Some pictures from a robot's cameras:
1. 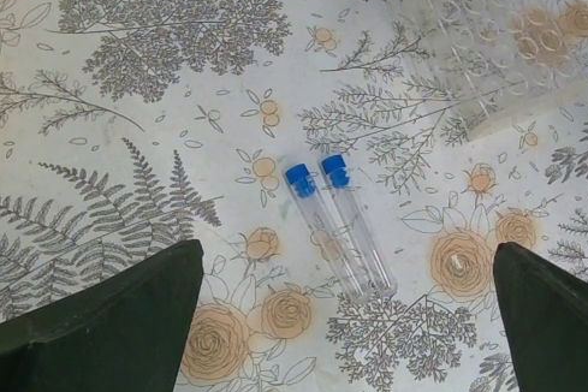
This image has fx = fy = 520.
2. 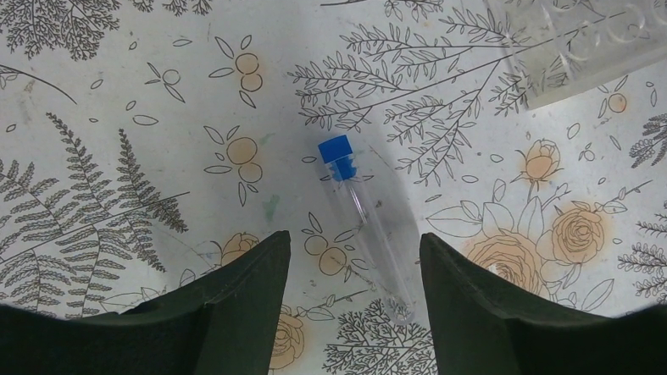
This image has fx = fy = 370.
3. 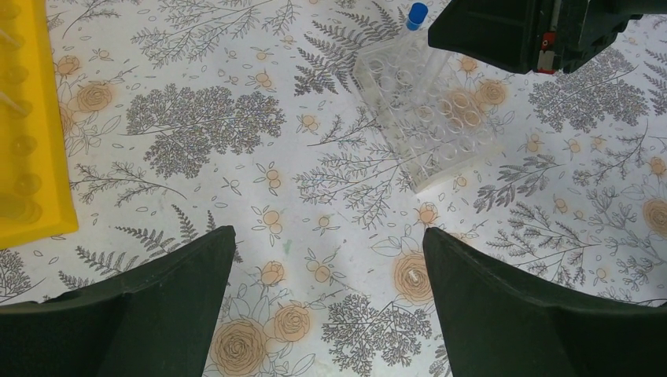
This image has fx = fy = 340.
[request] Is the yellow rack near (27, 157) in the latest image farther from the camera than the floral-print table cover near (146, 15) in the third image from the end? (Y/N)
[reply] N
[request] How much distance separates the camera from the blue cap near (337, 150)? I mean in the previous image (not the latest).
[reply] 5.8 inches
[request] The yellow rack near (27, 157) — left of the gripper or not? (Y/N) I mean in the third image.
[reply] Y
